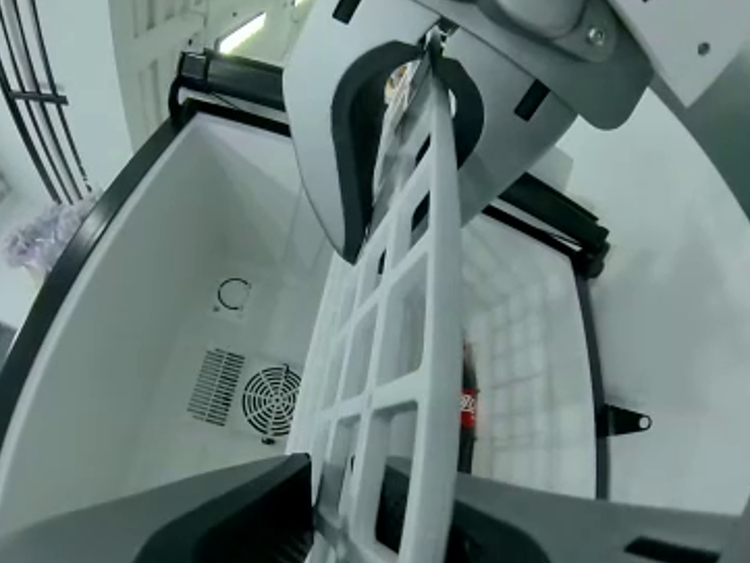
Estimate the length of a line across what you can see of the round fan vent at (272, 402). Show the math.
True size ≈ 8.2 cm
Opposite edges: (272, 366), (272, 435)
Apparent size = 435 − 366 = 69 px
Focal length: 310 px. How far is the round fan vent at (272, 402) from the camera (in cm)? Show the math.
Depth = focal length × true size ÷ apparent size = 310 × 8.2 ÷ 69 = 36.8 cm
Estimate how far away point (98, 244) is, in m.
0.175
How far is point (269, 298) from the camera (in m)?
0.419
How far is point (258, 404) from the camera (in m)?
0.354
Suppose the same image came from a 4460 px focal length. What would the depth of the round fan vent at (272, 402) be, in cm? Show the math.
Depth = focal length × true size ÷ apparent size = 4460 × 8.2 ÷ 69 = 530.0 cm
